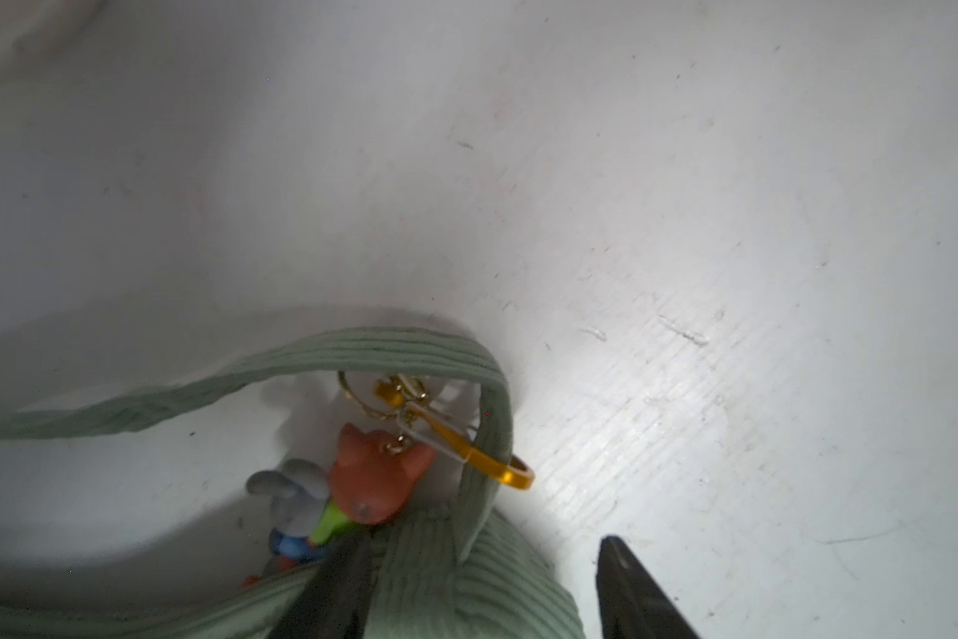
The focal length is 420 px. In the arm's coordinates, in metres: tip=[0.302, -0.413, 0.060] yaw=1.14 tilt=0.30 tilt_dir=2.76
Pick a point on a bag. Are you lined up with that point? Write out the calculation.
Bag: at (445, 601)
Where the gripper would land: (489, 451)
Error right in the picture ≈ -0.010 m
Error up in the picture ≈ -0.018 m
Picture right, in the arm's axes = (cos(yaw), sin(yaw)) = (cos(1.14), sin(1.14)) = (0.418, 0.909)
Picture up, in the arm's axes = (-sin(yaw), cos(yaw)) = (-0.909, 0.418)
Move = error right · picture right + error up · picture up = -0.010 · (0.418, 0.909) + (-0.018) · (-0.909, 0.418) = (0.012, -0.017) m
Goal = tip + move = (0.302, -0.413) + (0.012, -0.017) = (0.314, -0.430) m
Length of the move = √(0.012² + (-0.017)²) = 0.021 m
Lined up (within 0.02 m)? 0.021 ≥ 0.02, so no
